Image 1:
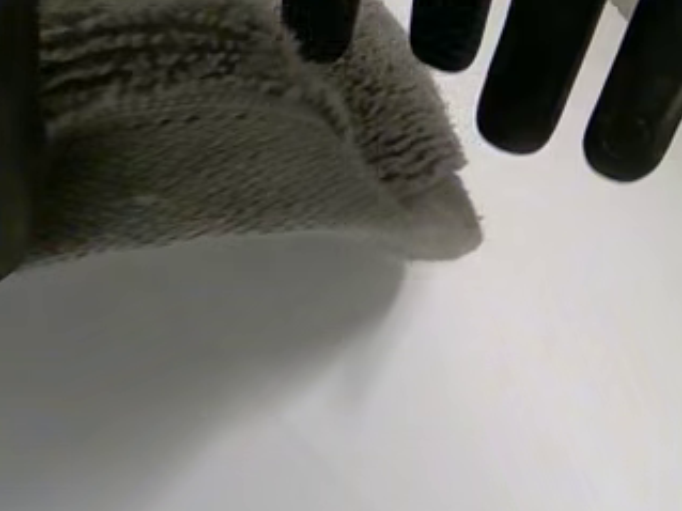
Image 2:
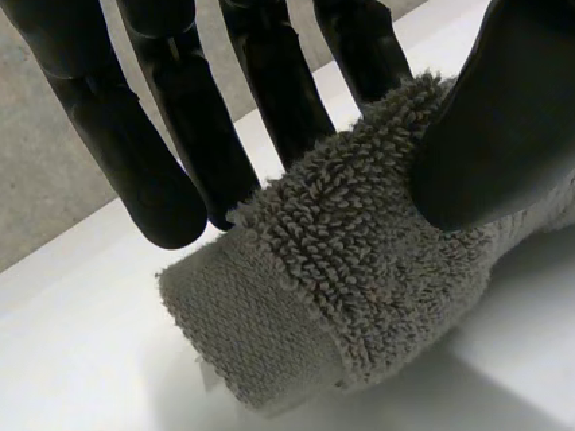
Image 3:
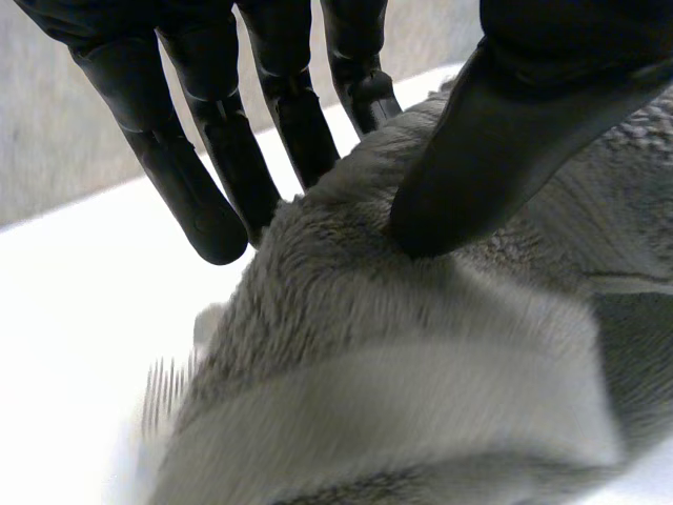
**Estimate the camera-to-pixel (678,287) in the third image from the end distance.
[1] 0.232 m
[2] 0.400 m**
2

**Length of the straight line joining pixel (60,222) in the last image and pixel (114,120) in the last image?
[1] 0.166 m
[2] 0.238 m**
1

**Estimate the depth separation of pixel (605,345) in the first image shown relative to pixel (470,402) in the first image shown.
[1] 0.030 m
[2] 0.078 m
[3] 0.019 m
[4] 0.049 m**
2

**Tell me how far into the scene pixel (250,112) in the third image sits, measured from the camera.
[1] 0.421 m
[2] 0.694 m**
2

